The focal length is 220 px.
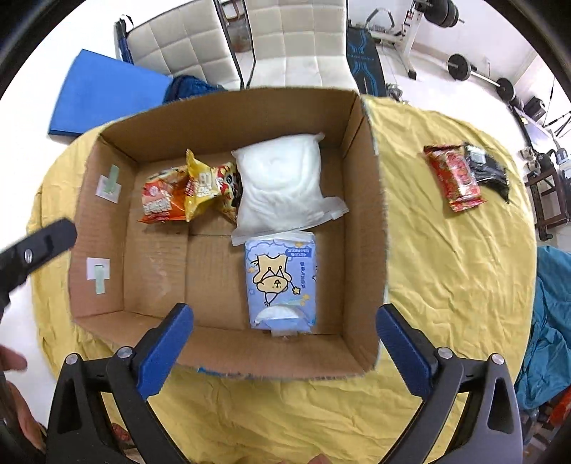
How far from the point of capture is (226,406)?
0.780ft

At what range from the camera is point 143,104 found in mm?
526

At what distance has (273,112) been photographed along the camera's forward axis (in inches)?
8.20

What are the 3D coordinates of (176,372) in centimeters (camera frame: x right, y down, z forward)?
(-15.7, 18.7, 25.0)

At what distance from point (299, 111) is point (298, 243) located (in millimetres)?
141

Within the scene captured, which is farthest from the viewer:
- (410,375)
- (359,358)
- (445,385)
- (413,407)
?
(413,407)

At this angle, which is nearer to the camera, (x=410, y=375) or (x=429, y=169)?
(x=410, y=375)

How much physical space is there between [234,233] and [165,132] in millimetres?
164

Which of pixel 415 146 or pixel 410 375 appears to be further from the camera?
pixel 415 146

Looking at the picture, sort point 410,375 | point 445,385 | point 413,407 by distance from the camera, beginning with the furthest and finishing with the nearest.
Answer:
1. point 413,407
2. point 410,375
3. point 445,385

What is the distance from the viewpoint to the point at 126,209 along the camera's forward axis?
0.28 m

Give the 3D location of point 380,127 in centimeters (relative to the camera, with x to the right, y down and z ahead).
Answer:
(14.2, -17.2, 27.4)

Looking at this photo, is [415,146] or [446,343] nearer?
[446,343]

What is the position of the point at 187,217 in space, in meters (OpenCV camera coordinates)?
(-0.105, -0.027, 0.219)

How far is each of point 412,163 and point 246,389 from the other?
38.7cm

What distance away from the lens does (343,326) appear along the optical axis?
0.24m

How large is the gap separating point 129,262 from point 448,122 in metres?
0.59

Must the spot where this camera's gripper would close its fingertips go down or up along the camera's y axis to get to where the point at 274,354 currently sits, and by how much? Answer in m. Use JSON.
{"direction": "down", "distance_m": 0.066}

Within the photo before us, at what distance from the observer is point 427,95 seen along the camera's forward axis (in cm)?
107.9

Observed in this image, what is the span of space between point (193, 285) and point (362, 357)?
0.21 m

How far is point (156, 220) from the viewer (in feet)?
0.78

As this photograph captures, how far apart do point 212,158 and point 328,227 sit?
0.18 m

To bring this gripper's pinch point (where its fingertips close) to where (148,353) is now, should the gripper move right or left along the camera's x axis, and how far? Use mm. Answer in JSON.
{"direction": "left", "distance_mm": 53}

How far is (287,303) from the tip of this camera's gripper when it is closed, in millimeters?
86

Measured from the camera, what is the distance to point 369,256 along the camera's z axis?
0.578 feet

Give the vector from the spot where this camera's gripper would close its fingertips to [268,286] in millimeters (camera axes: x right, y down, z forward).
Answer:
(-17, 6, 83)

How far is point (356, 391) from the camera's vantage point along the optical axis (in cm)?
22.7
